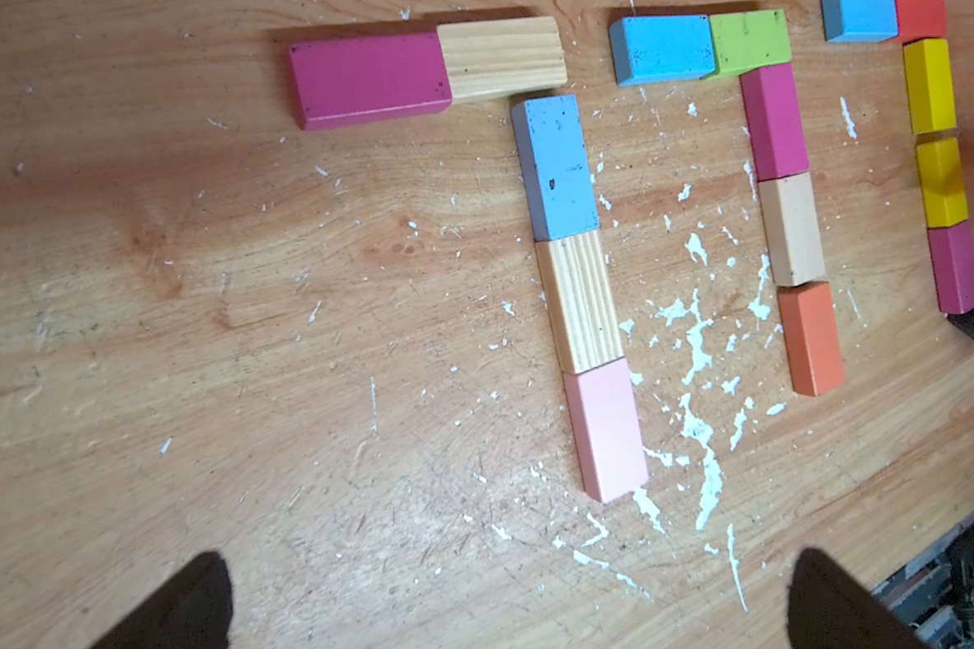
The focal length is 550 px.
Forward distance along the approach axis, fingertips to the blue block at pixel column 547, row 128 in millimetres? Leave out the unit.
189
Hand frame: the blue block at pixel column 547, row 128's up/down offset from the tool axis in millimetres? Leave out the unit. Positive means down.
-26
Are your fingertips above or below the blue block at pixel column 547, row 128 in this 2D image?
below
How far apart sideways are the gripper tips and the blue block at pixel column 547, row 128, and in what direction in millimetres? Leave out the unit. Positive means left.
-18
